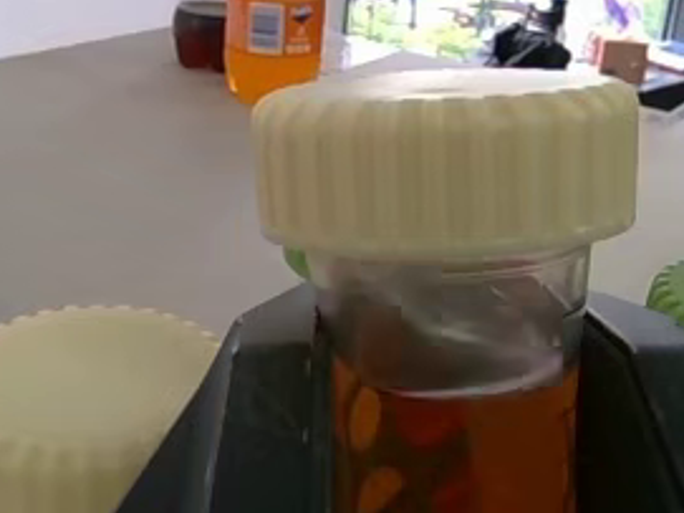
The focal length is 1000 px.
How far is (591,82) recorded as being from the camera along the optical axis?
0.246 ft

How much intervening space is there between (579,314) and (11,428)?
0.064 meters

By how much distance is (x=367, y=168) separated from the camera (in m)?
0.072

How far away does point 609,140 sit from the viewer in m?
0.073

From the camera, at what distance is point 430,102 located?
7.1 cm

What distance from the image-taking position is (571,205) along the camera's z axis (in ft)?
0.238

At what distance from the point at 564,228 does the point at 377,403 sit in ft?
0.067

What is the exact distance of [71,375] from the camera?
118mm

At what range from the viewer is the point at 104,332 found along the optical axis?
127 mm

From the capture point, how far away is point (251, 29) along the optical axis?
61.8 centimetres

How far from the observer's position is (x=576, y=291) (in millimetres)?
81

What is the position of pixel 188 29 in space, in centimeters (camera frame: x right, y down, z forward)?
(-10.3, -15.3, 67.7)

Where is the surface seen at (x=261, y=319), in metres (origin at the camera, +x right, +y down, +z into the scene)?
(-0.007, 0.005, 0.084)

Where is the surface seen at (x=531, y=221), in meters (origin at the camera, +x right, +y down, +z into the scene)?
(0.014, -0.002, 0.072)
